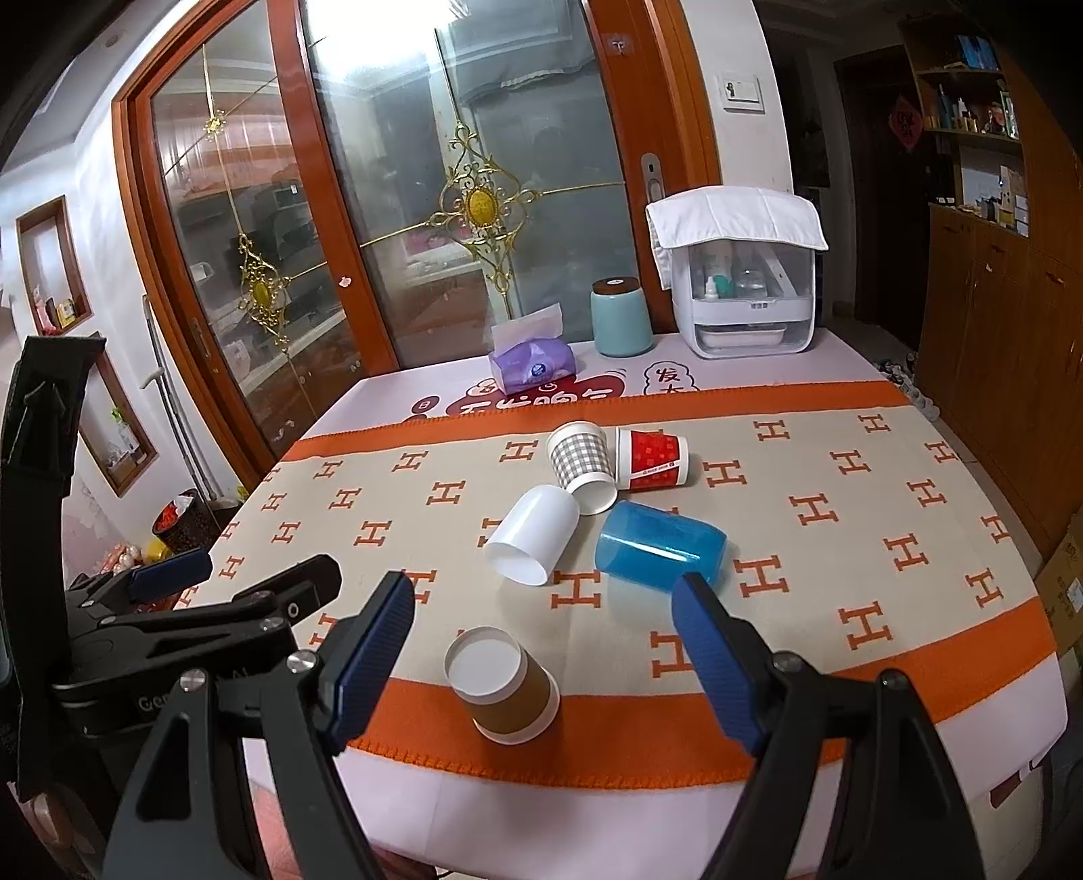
Sliding a ruler held flat across the picture from its top edge downward, which of the red cup at (651, 459) or the brown paper cup at (504, 686) does the ruler reach first? the red cup
Does reaching the red cup at (651, 459) with the camera take a longer move than reaching the brown paper cup at (504, 686)? yes
Suppose the brown paper cup at (504, 686) were placed in the red cup at (651, 459)'s spot. Would it appear smaller in the camera image than it does now? yes
